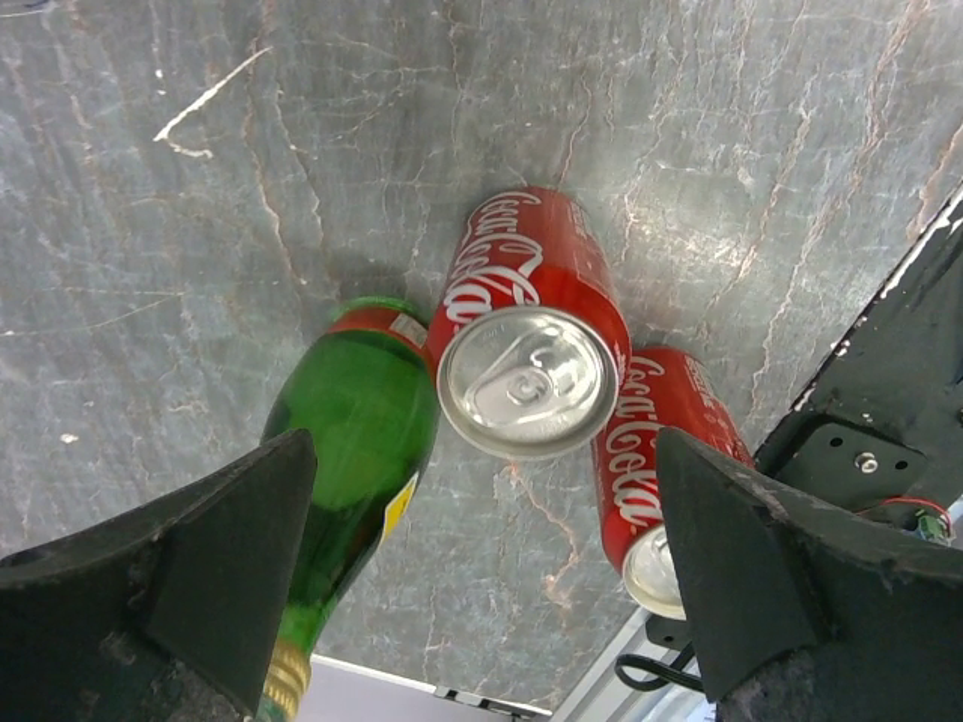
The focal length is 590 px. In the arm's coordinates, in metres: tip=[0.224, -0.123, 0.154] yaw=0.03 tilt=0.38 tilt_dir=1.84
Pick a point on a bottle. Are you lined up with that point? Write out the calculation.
Bottle: pixel (358, 390)
Spot straight below the gripper: (491, 376)
Offset right in the image ≈ -0.054 m
Offset up in the image ≈ -0.030 m
Image right, in the arm's axes = (cos(yaw), sin(yaw)) = (cos(0.03), sin(0.03)) = (1.000, 0.030)
Image up, in the arm's axes = (-sin(yaw), cos(yaw)) = (-0.030, 1.000)
Move = offset right * image right + offset up * image up = -0.054 * (1.000, 0.030) + (-0.030) * (-0.030, 1.000) = (-0.053, -0.032) m
New position = tip + move = (0.224, -0.123) + (-0.053, -0.032) = (0.171, -0.155) m
Length of the move = sqrt((-0.053)^2 + (-0.032)^2) = 0.062 m
Lined up (within 0.02 m)? 0.062 >= 0.02, so no
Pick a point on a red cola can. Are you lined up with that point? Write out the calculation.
Red cola can: pixel (530, 346)
Spot straight below the gripper: (491, 376)
Offset right in the image ≈ 0.011 m
Offset up in the image ≈ 0.010 m
Image right, in the arm's axes = (cos(yaw), sin(yaw)) = (cos(0.03), sin(0.03)) = (1.000, 0.030)
Image up, in the arm's axes = (-sin(yaw), cos(yaw)) = (-0.030, 1.000)
Move = offset right * image right + offset up * image up = 0.011 * (1.000, 0.030) + 0.010 * (-0.030, 1.000) = (0.011, 0.010) m
New position = tip + move = (0.224, -0.123) + (0.011, 0.010) = (0.235, -0.113) m
Length of the move = sqrt(0.011^2 + 0.010^2) = 0.015 m
Lined up (within 0.02 m)? 0.015 < 0.02, so yes
